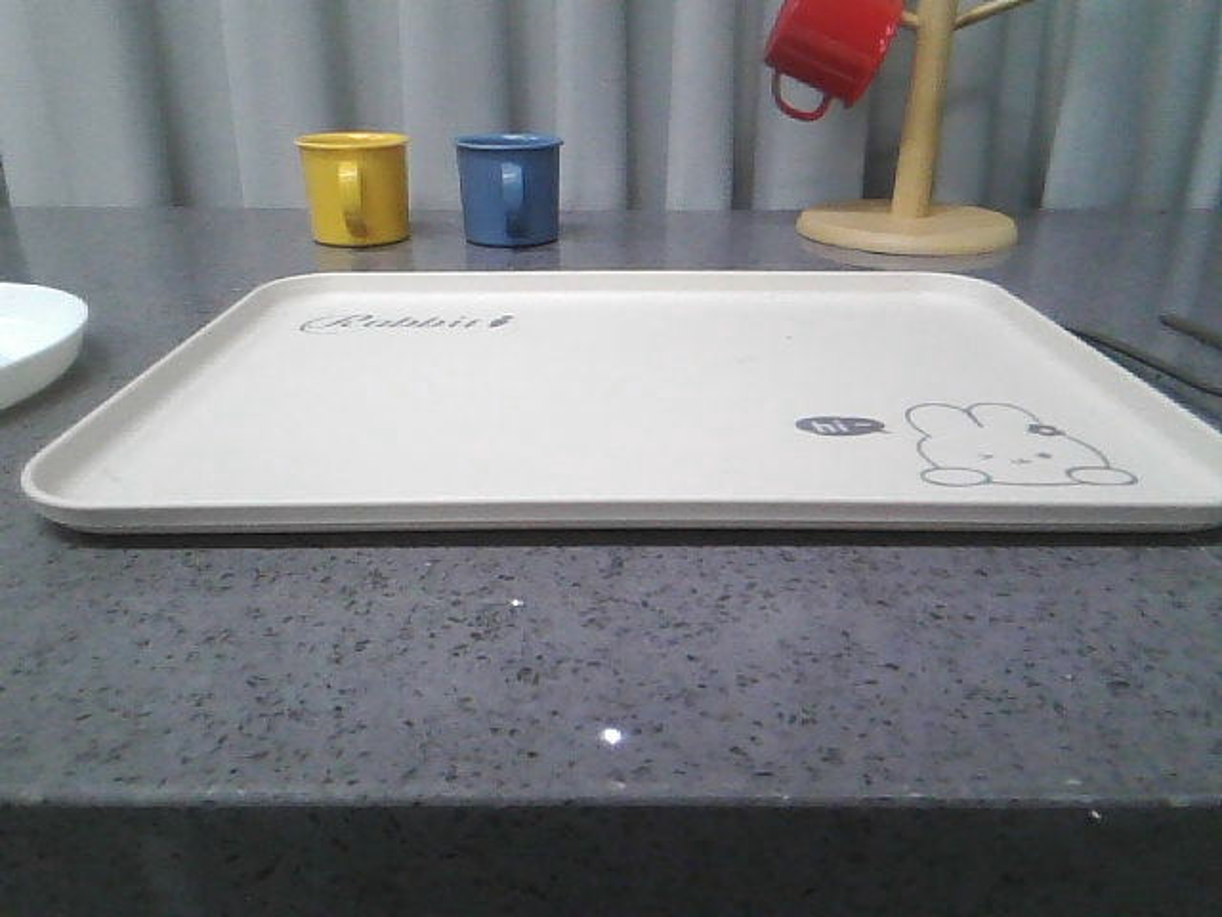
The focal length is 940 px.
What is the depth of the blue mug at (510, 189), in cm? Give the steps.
Opposite edges: (463, 189), (558, 189)
Actual size ~ 6.4 cm
Size in pixels = 558 - 463 = 95 px
Distance = focal length * actual size / size in pixels = 940 * 6.4 / 95 = 63.3 cm
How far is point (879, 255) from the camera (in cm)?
62.0
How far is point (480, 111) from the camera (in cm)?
75.1
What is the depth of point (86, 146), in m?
0.755
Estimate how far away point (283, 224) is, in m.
0.779
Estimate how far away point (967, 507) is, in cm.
26.5
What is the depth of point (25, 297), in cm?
45.6
